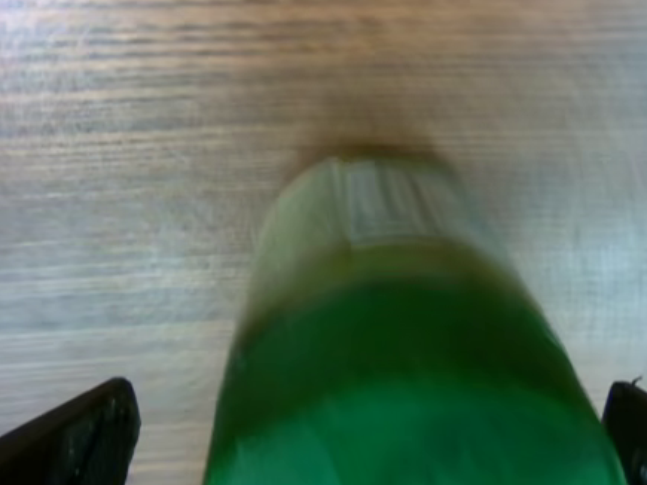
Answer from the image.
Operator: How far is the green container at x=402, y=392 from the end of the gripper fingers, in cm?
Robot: 3.6 centimeters
